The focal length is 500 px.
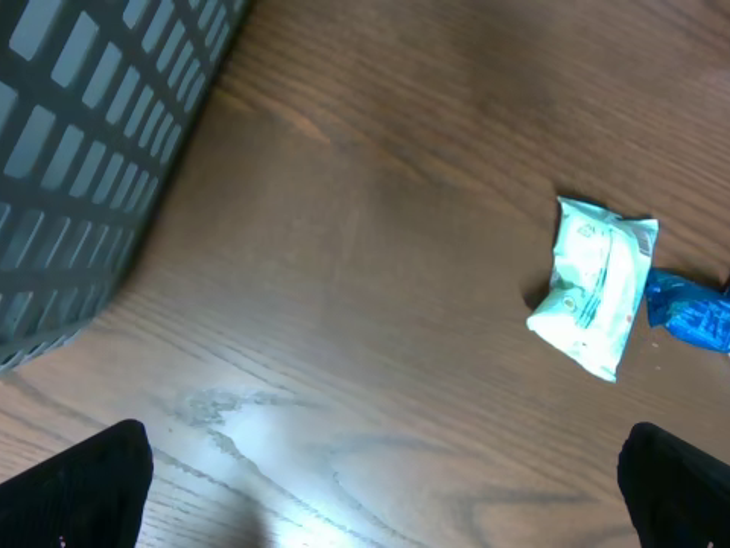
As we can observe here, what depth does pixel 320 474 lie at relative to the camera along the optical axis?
0.363 metres

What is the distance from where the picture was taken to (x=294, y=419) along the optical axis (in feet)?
1.188

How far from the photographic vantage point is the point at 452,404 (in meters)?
0.370

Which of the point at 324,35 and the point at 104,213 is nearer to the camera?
the point at 104,213

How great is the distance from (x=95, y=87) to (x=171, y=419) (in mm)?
237

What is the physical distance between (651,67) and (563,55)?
0.074 m

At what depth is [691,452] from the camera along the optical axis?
75 mm

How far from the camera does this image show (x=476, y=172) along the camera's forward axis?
1.226ft

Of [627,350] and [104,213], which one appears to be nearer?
[104,213]

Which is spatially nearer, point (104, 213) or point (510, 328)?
point (104, 213)

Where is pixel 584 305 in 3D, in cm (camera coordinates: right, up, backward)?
(15.4, -2.2, -34.0)

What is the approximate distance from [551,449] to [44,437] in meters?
0.370

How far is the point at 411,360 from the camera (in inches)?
14.50

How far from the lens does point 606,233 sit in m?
0.340

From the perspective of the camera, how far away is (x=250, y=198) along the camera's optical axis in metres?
0.363

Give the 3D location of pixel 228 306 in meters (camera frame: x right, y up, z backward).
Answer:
(-0.098, -0.024, -0.361)

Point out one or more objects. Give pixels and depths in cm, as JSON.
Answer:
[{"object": "slatted wall", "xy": [29, 181], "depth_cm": 19.3}, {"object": "teal packet", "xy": [592, 285], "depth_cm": 34.1}]

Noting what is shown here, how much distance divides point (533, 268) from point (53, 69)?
31.8 cm
